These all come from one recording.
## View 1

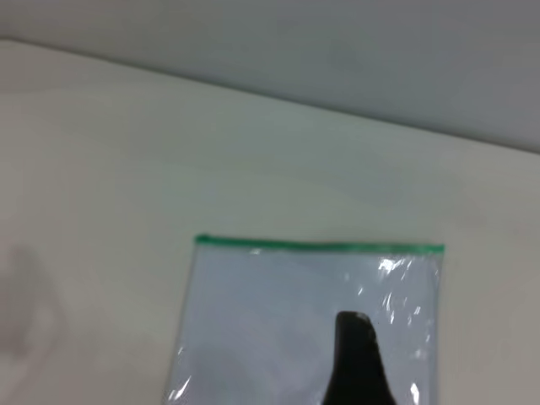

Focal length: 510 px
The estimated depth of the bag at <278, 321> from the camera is 62.7 cm.
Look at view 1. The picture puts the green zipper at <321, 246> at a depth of 66.3 cm.
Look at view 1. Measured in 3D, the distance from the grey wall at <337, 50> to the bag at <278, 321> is 34.7 cm.
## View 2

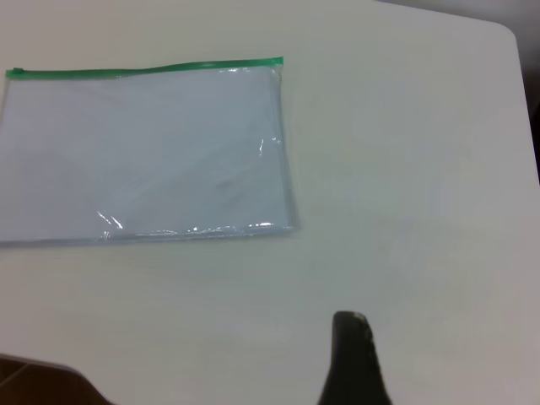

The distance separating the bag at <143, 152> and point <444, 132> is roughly 34.8 cm.
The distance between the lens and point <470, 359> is 47.6 cm.
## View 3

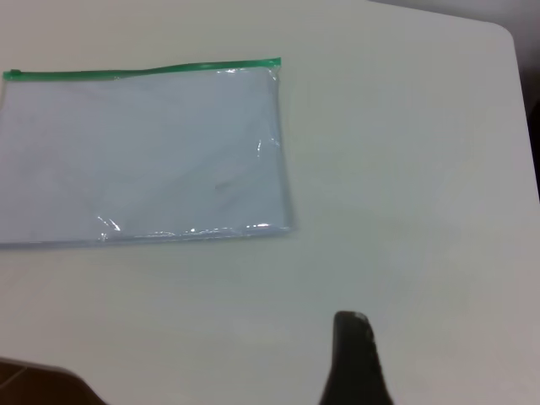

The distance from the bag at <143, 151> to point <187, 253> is 13.2 cm.
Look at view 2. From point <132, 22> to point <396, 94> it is 34.2 cm.
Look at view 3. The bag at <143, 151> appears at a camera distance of 55.7 cm.
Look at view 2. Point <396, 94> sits 63.4 cm from the camera.
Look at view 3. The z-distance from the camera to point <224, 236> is 51.5 cm.
